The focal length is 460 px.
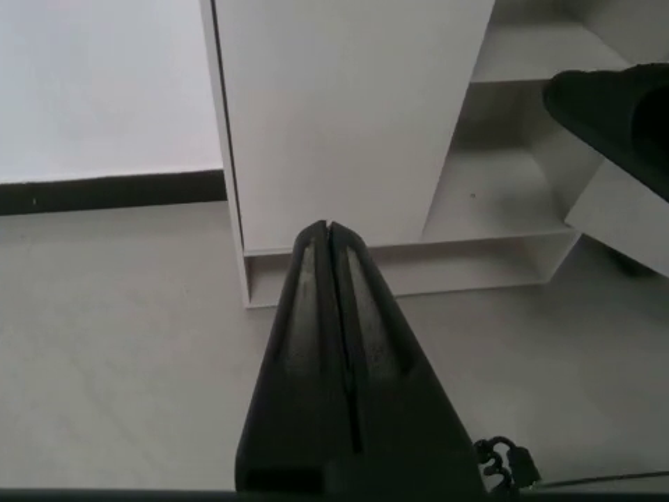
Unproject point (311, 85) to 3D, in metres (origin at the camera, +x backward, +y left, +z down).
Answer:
(-0.474, 0.026, -0.172)

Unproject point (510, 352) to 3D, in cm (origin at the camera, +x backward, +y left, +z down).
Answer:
(-75.3, -27.7, 16.1)

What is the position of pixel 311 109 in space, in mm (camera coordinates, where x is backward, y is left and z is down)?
(-494, 28, -153)

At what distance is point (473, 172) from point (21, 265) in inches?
31.34

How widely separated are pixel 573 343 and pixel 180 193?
2.405 ft

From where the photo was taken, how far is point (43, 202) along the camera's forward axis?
2.616 ft

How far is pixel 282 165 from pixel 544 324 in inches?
20.93

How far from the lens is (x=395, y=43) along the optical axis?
462 mm

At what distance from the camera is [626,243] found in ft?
2.230

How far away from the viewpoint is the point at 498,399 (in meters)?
0.696

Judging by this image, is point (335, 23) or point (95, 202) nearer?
point (335, 23)

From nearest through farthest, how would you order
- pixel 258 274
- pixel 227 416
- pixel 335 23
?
pixel 335 23 < pixel 227 416 < pixel 258 274

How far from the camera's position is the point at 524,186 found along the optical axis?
0.777 meters

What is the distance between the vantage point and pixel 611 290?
2.809ft

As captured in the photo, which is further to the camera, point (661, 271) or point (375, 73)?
point (661, 271)

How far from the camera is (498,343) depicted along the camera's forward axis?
76.0 cm

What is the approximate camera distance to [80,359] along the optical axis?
654 millimetres

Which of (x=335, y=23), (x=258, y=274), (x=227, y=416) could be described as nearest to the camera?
(x=335, y=23)

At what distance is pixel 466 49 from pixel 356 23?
122 mm

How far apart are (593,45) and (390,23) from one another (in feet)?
1.096

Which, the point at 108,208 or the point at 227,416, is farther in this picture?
the point at 108,208

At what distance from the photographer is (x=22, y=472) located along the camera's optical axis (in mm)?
546

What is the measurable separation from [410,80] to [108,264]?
589 mm
